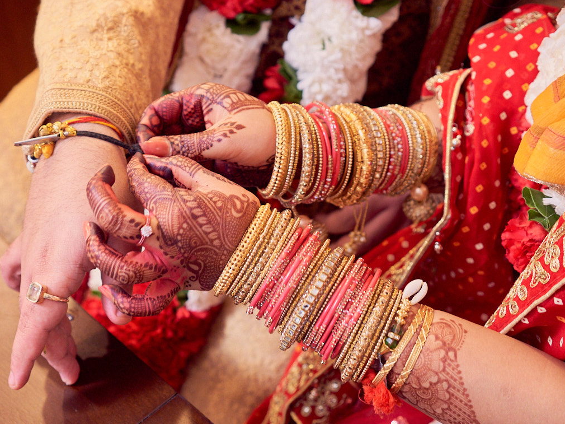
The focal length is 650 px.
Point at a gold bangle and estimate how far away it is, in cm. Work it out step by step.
Pixel: (297, 297)
Opposite edges: (281, 349), (325, 240)
Apparent size = √((325 − 281)² + (349 − 240)²) = 118 px
Physical size ≈ 7.2 cm
Depth = focal length × physical size ÷ apparent size = 650 × 7.2 ÷ 118 = 39.7 cm
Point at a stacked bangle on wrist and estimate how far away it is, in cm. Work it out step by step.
Pixel: (324, 297)
Opposite edges: (237, 247), (420, 353)
Apparent size = √((420 − 237)² + (353 − 247)²) = 211 px
Physical size ≈ 12.8 cm
Depth = focal length × physical size ÷ apparent size = 650 × 12.8 ÷ 211 = 39.4 cm
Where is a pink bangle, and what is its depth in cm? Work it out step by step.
Pixel: (292, 279)
Opposite edges: (269, 331), (315, 234)
Apparent size = √((315 − 269)² + (331 − 234)²) = 107 px
Physical size ≈ 6.5 cm
Depth = focal length × physical size ÷ apparent size = 650 × 6.5 ÷ 107 = 39.5 cm
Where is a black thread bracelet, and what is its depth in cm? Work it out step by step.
Pixel: (113, 140)
Opposite edges: (76, 130), (143, 151)
Apparent size = √((143 − 76)² + (151 − 130)²) = 70 px
Physical size ≈ 5.2 cm
Depth = focal length × physical size ÷ apparent size = 650 × 5.2 ÷ 70 = 48.3 cm
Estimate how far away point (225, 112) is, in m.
0.456
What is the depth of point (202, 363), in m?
0.690
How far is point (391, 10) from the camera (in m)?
0.595
